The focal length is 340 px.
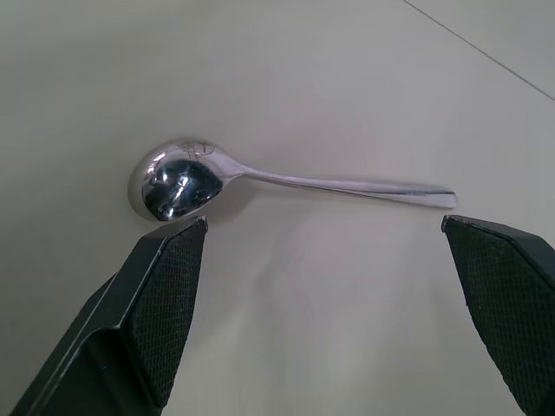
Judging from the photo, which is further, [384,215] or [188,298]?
[384,215]

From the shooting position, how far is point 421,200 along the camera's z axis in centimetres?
17.5

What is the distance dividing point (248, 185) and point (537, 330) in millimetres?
123

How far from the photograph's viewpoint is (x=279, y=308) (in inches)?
5.61

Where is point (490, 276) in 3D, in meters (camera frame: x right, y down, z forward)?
(0.050, 0.016, 0.079)

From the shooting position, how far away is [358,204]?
0.17 meters

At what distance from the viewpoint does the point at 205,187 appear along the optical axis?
15.6 centimetres

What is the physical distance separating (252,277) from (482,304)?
0.287 feet

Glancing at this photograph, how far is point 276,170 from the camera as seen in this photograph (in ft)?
0.57

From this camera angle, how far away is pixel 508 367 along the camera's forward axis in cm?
7.2

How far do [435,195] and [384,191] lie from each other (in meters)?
0.03

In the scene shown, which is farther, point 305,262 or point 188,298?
point 305,262

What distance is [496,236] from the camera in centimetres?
7.8

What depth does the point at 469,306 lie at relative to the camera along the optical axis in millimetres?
88

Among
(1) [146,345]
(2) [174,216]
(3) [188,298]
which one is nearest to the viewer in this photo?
(1) [146,345]

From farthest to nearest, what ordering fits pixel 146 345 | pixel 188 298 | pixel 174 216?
pixel 174 216 > pixel 188 298 > pixel 146 345

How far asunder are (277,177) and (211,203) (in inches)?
1.41

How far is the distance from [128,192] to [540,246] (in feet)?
0.48

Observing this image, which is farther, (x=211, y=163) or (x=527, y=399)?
(x=211, y=163)

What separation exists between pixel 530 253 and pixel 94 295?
0.09 metres

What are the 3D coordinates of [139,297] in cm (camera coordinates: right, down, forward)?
(-2.4, 1.6, 6.1)

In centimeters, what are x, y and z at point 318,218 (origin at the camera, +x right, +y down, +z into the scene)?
(2.2, 0.5, 16.6)

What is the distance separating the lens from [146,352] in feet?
0.20
